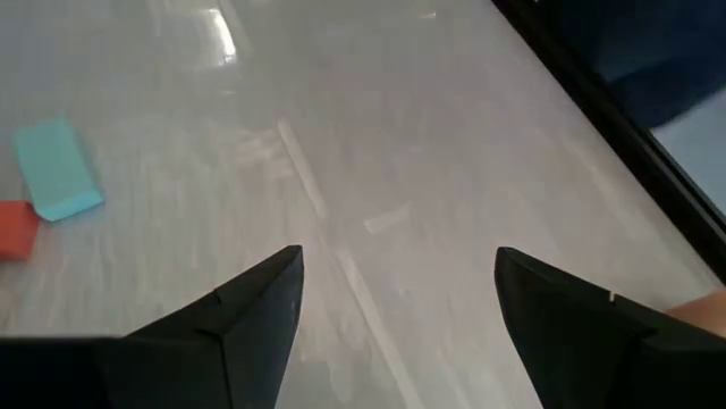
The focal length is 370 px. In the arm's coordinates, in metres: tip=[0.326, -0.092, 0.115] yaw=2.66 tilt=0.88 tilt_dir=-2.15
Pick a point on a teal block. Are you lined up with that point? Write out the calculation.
Teal block: pixel (57, 170)
Spot straight below the gripper: (354, 336)
Gap right in the image ~ -0.180 m
Gap up in the image ~ 0.083 m
Image right, in the arm's axes = (cos(yaw), sin(yaw)) = (cos(2.66), sin(2.66)) = (-0.886, 0.463)
Image up, in the arm's axes = (-sin(yaw), cos(yaw)) = (-0.463, -0.886)
Move = gap right * image right + gap up * image up = -0.180 * (-0.886, 0.463) + 0.083 * (-0.463, -0.886) = (0.121, -0.157) m
Goal = tip + move = (0.326, -0.092) + (0.121, -0.157) = (0.447, -0.249) m
Distance to move = sqrt(0.121**2 + (-0.157)**2) = 0.198 m
Lined up (within 0.02 m)? 0.198 >= 0.02, so no
